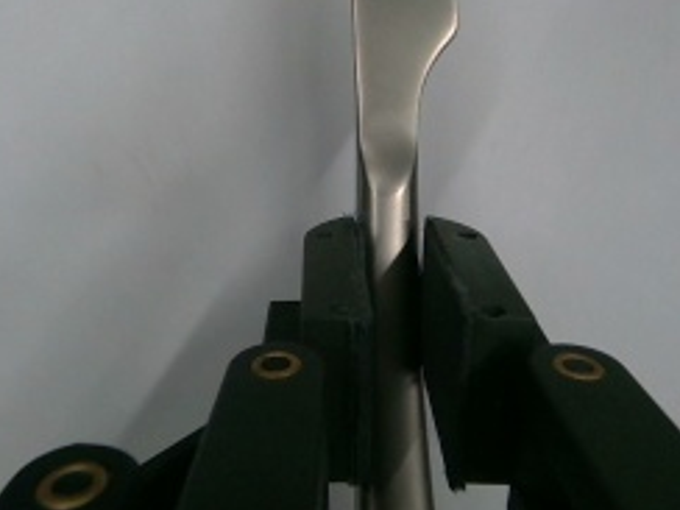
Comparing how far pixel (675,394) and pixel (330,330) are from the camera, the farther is pixel (675,394).
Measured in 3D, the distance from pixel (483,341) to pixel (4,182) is 11.7 cm.
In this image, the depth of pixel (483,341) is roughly 7.3 cm.
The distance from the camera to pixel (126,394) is 12.5 cm.
